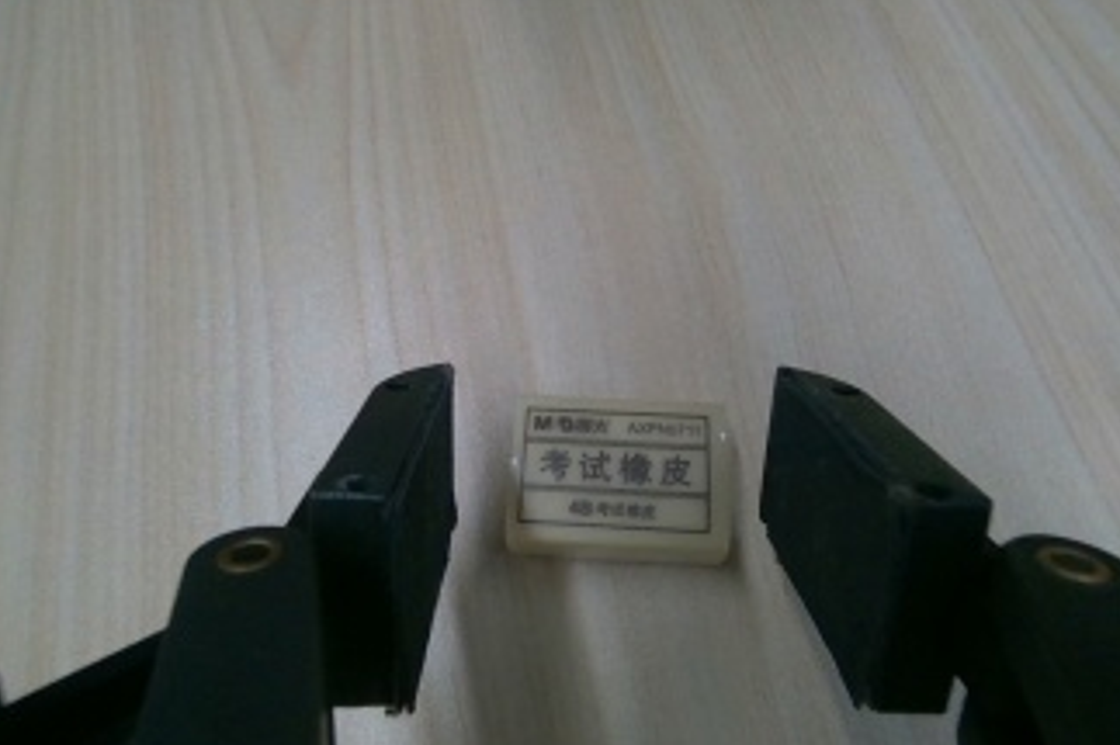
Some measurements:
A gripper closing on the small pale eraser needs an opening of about 3.1 cm.
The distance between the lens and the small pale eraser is 11.0 cm.
